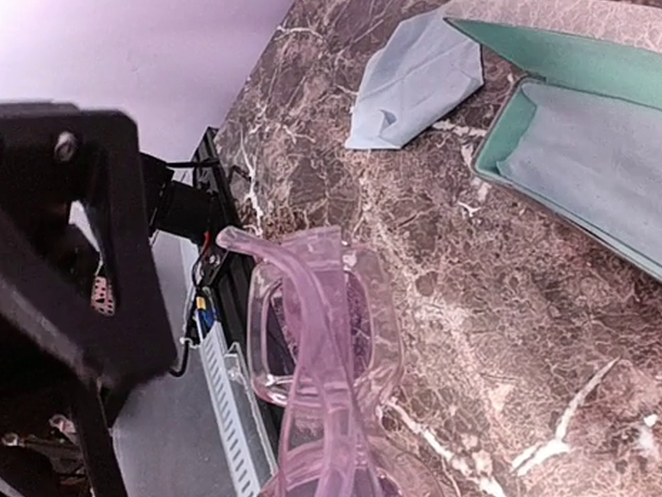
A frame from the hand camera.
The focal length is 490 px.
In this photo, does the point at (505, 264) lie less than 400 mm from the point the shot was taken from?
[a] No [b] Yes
b

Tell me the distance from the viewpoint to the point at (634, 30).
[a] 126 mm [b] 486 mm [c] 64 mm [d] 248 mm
a

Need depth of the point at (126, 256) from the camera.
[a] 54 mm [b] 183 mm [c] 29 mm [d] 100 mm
d

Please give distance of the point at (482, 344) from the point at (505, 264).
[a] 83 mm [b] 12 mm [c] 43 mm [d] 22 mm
c

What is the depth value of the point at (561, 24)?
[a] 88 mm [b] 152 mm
b

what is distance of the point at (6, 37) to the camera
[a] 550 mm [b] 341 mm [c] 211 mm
a

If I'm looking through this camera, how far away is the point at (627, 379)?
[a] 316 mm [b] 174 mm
b

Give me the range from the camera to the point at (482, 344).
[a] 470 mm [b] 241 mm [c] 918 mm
b

